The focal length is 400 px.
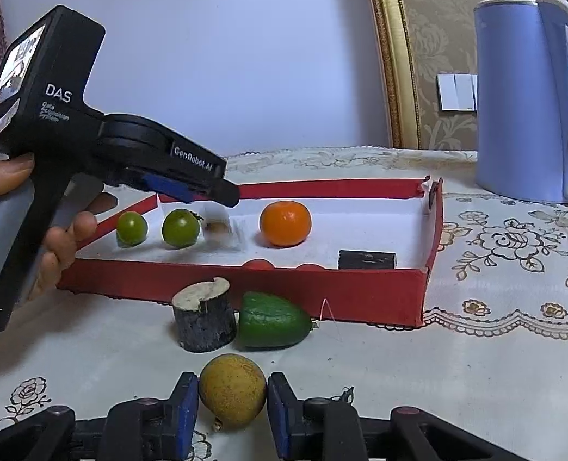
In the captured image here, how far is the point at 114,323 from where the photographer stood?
0.857ft

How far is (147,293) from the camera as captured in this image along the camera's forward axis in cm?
28.0

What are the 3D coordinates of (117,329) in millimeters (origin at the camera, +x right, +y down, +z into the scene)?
(-112, 66, 252)

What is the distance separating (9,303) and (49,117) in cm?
9.8

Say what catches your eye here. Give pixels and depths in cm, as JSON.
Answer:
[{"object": "dark cut stump", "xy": [204, 320], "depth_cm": 21.2}, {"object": "yellowish round fruit", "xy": [233, 391], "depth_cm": 13.1}, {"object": "green pointed fruit", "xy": [272, 323], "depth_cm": 20.6}, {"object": "tabletop", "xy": [509, 385], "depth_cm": 15.9}, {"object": "blue kettle", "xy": [531, 103], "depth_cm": 36.6}]

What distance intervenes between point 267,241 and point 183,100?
2.942ft

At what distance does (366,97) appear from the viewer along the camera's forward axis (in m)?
1.028

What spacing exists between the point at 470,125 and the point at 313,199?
2.274ft

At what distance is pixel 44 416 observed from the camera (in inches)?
2.84

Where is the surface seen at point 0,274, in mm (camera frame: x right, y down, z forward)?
(-139, 18, 165)

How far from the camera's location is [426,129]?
3.059 feet

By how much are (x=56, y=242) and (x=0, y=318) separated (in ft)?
0.173

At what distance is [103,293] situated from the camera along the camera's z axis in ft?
0.993

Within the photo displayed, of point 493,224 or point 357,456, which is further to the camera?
point 493,224

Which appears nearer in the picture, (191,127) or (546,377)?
(546,377)

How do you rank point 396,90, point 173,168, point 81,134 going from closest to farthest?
point 81,134 < point 173,168 < point 396,90

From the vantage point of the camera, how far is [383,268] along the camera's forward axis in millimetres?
219

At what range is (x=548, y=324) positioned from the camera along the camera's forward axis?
7.67 inches
